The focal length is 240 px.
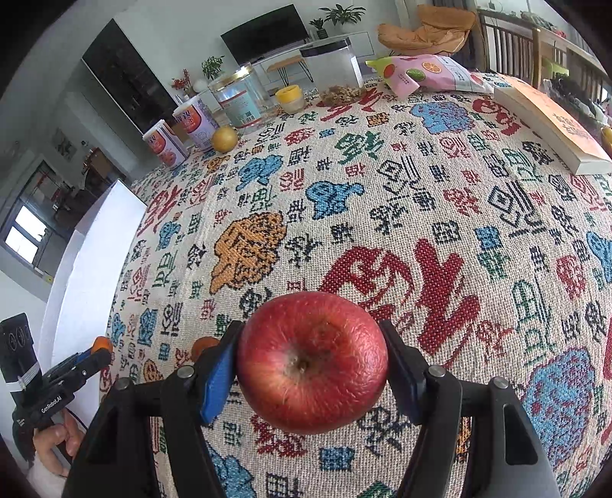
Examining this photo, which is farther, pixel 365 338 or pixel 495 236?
pixel 495 236

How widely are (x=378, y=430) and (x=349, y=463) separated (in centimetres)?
3.2

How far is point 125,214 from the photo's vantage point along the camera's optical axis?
365 millimetres

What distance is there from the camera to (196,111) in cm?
35.2

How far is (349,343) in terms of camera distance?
8.3 centimetres

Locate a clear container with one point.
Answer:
(332, 67)

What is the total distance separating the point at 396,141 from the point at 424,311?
206 millimetres

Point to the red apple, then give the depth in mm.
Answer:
(311, 361), 83 mm

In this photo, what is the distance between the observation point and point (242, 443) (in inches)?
5.60

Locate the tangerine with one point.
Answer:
(100, 342)

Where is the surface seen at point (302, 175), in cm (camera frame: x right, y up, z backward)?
(-0.8, 10.5, -26.8)

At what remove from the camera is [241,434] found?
0.146 metres

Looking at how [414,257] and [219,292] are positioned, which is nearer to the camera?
[414,257]

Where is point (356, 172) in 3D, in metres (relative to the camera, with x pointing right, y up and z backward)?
(0.051, 0.099, -0.239)

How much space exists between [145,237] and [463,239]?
0.473m

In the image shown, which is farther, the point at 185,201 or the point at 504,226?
the point at 185,201

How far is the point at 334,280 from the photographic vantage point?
0.615ft

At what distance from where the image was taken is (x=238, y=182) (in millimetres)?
309

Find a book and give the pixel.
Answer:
(555, 122)

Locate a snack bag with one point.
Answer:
(425, 74)

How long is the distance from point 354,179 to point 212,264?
18.0cm

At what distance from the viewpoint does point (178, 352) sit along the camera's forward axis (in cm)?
20.7
